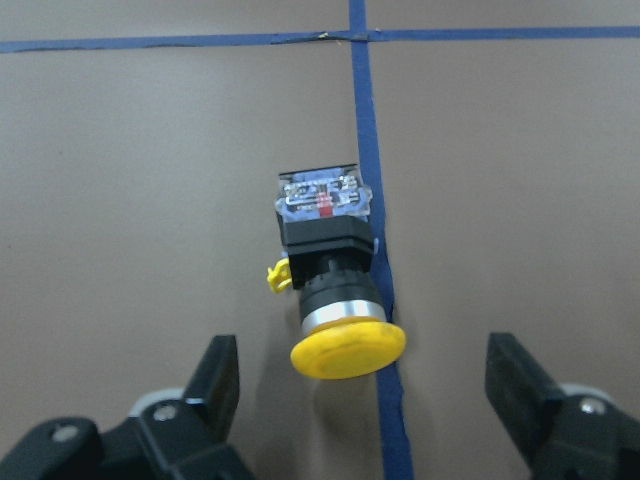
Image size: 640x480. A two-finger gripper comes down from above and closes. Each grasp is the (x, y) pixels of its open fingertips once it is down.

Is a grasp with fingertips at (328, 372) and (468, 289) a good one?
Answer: No

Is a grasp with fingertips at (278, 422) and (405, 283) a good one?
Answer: Yes

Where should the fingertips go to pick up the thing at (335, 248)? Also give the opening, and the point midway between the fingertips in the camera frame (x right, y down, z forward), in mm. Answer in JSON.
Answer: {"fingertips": [[242, 293], [400, 270]], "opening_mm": 62, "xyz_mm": [-2, 17, 182]}

